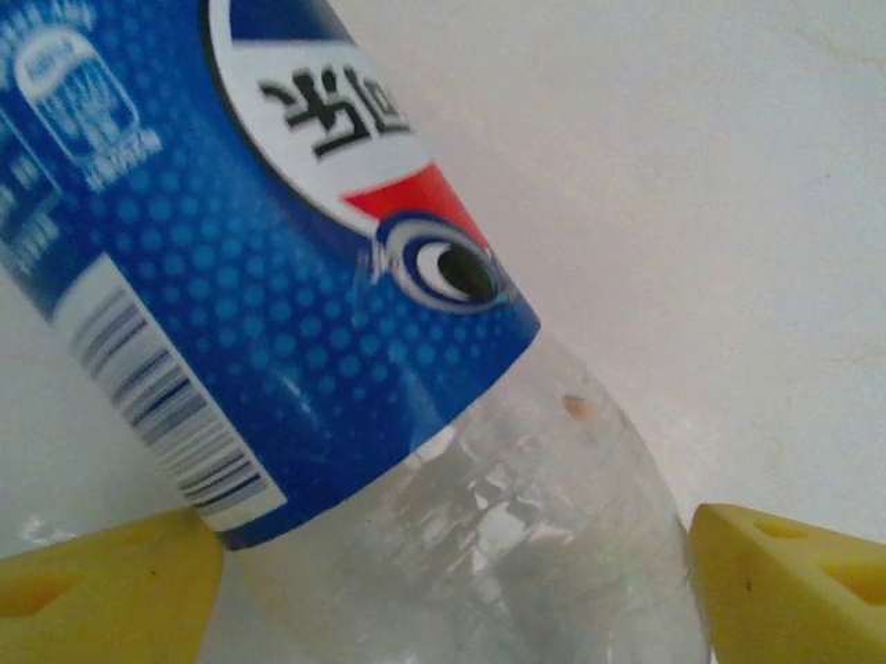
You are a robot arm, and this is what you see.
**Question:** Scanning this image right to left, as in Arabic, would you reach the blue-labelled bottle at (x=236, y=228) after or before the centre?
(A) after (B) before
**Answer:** (A)

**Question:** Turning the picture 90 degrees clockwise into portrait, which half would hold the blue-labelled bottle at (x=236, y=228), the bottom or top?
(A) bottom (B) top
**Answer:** (B)

